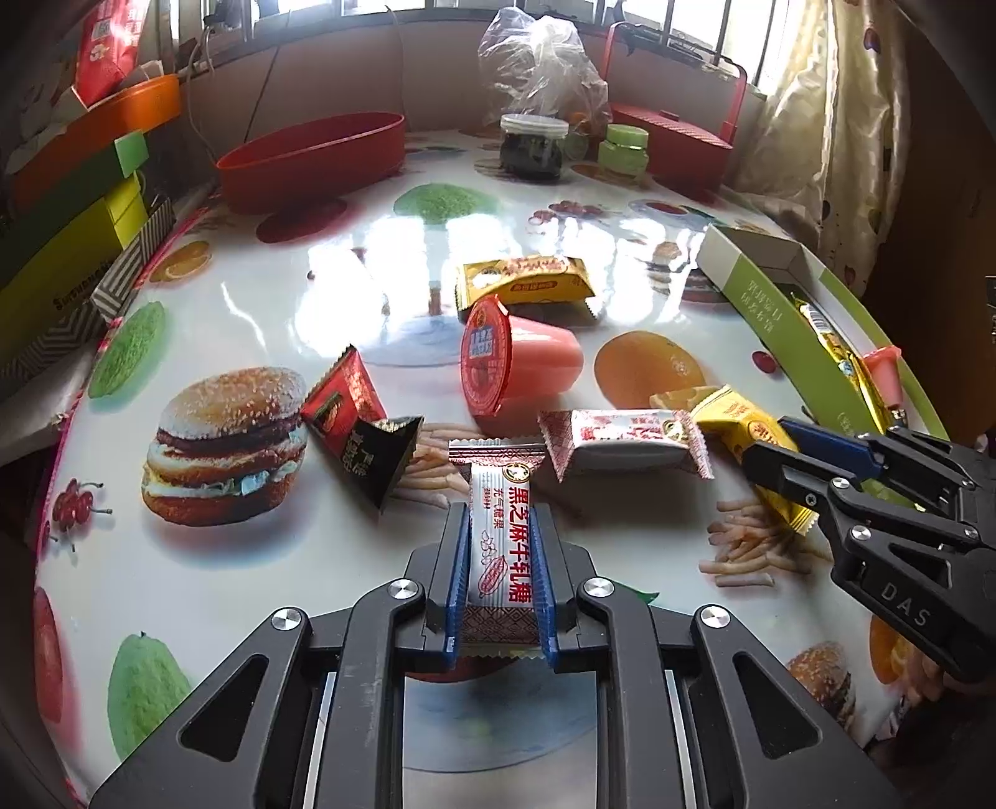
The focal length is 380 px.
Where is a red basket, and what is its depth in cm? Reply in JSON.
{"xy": [690, 158], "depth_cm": 37.4}
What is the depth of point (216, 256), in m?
0.231
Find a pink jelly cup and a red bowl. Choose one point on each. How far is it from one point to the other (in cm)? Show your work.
Pink jelly cup: pixel (510, 358), depth: about 13.1 cm
Red bowl: pixel (333, 155), depth: about 25.6 cm
Gap in the image plane: about 25.5 cm
Depth gap = 25.6 - 13.1 = 12.5 cm
Total distance = sqrt(gap in the image plane^2 + depth gap^2) = sqrt(25.5^2 + 12.5^2) = 28.4 cm
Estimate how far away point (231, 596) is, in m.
0.107
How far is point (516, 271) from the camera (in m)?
0.191
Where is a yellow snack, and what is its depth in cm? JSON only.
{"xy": [724, 414], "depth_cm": 15.0}
